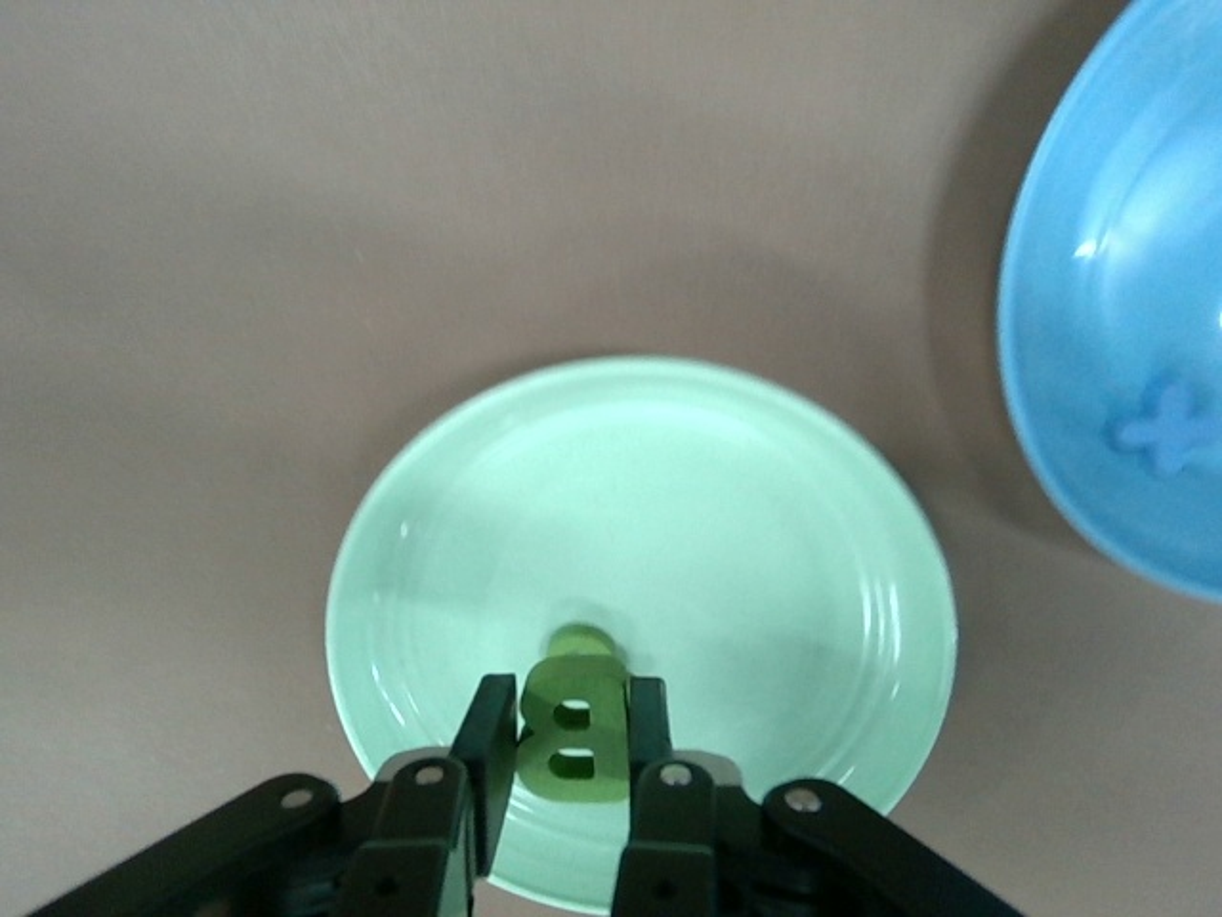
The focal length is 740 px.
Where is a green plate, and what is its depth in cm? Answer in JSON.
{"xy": [673, 505], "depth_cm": 24.1}
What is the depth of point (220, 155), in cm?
21.9
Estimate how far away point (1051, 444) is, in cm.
21.6
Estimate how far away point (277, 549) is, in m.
0.254
